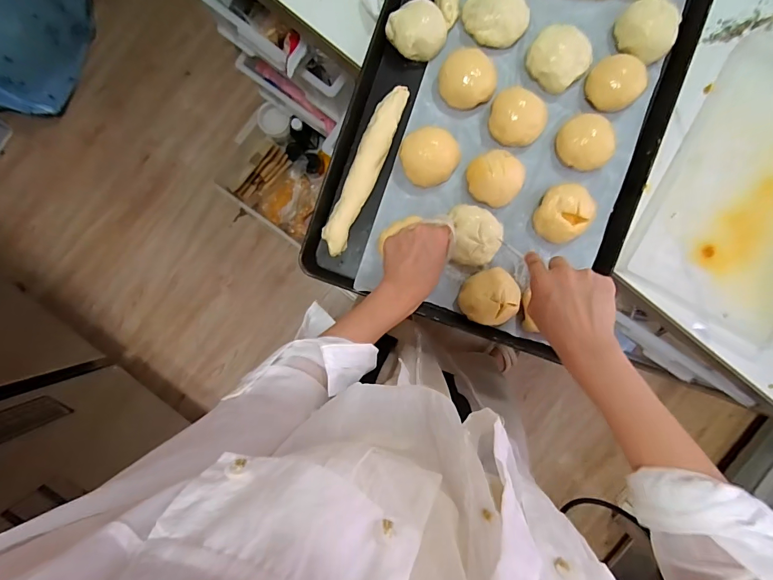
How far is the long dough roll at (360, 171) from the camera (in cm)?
53.4
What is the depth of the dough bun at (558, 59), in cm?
51.8
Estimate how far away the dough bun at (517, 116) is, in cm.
52.2
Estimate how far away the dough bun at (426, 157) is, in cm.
52.6
